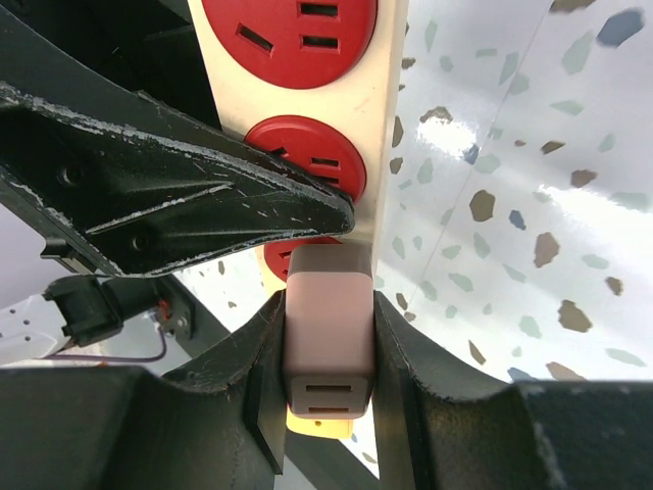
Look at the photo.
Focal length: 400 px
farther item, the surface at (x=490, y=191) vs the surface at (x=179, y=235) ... surface at (x=490, y=191)
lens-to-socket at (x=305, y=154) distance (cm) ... 11
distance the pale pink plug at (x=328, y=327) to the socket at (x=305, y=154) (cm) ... 5
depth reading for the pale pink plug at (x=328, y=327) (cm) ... 12
